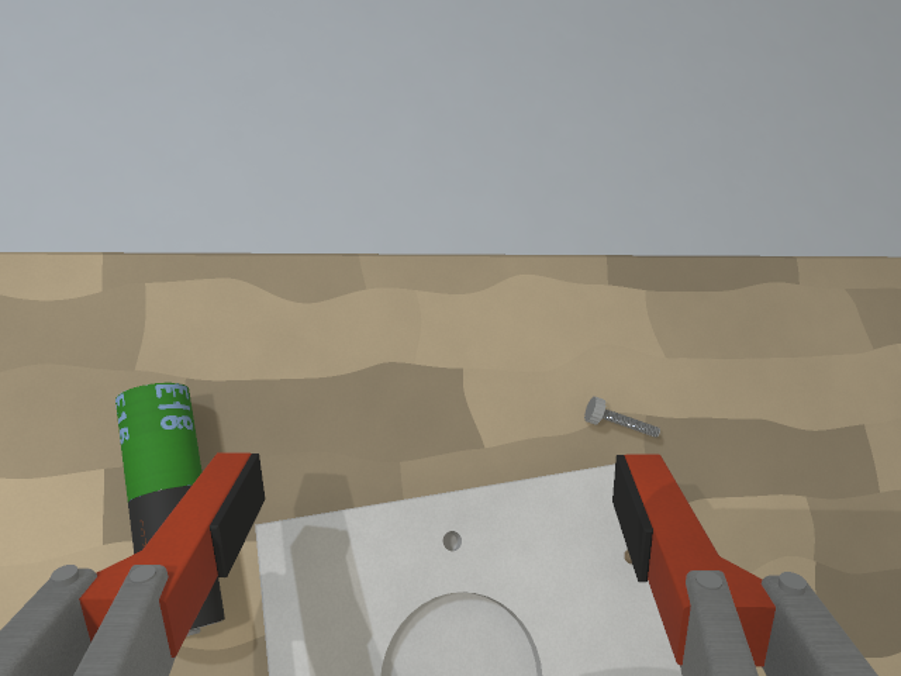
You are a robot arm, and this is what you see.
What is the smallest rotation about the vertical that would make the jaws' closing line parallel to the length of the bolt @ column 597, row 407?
16°
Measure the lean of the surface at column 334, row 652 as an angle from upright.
90°
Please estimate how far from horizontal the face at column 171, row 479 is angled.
17°
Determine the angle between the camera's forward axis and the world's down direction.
24°
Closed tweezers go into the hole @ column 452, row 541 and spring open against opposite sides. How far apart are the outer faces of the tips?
6 millimeters
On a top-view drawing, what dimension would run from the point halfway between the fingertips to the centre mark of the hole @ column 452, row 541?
18 millimeters
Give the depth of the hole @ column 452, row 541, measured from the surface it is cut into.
7 millimeters
